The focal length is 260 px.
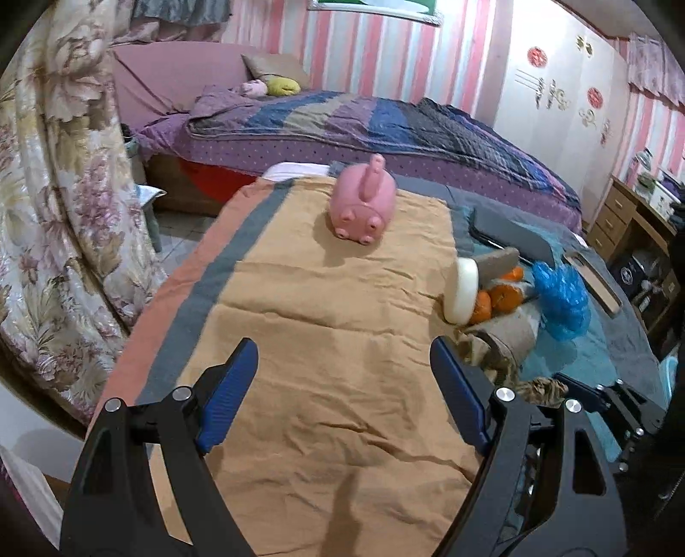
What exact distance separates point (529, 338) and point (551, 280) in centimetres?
7.6

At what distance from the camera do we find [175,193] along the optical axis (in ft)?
3.471

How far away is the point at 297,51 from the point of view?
2.005m

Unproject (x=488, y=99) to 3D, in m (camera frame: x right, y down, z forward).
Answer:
(1.362, -1.613, 1.787)

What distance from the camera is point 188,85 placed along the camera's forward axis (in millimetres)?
1147

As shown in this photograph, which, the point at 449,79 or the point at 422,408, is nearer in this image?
the point at 422,408

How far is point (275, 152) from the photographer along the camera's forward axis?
34.01 inches

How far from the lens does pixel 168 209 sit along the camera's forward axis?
1144mm

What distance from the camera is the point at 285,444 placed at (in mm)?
132

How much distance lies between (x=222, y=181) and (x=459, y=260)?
1.034m

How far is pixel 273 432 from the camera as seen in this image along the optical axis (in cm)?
13.7

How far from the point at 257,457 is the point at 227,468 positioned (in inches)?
0.82

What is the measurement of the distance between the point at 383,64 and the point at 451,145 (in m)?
2.014

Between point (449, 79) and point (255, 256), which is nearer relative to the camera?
point (255, 256)

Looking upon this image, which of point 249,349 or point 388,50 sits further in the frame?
point 388,50

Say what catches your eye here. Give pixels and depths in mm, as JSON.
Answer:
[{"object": "crumpled blue plastic bag", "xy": [563, 300], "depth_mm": 191}, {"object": "pink piggy bank", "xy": [364, 206], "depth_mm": 264}, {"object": "white lid", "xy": [463, 291], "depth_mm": 200}, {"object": "orange cloth", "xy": [326, 309], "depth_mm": 219}]

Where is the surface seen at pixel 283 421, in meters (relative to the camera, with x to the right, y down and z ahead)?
(-0.036, 0.092, 0.143)

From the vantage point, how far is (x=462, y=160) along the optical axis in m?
0.785
